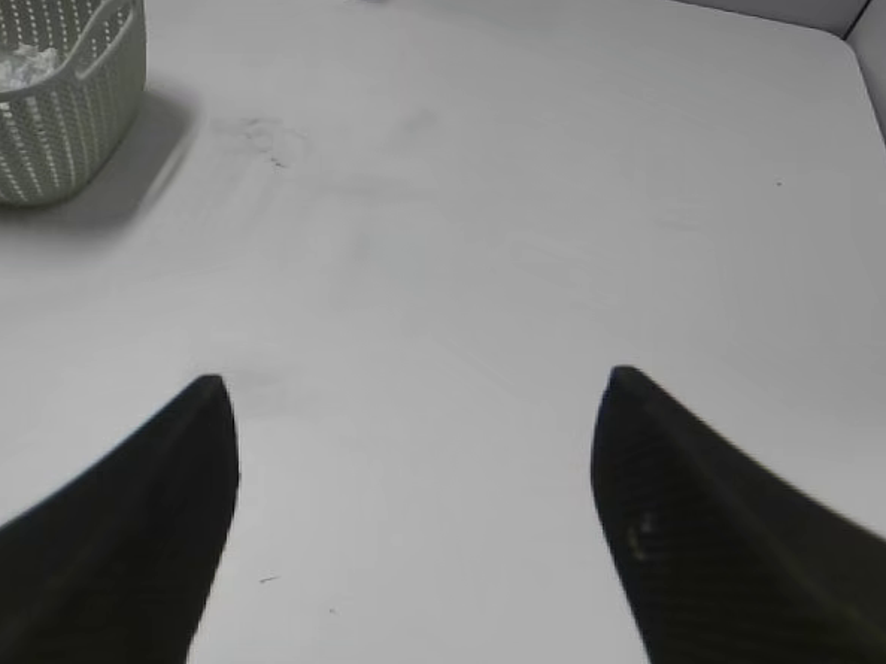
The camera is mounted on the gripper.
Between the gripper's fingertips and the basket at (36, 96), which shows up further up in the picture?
the basket at (36, 96)

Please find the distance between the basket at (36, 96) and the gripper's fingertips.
around 0.306 meters

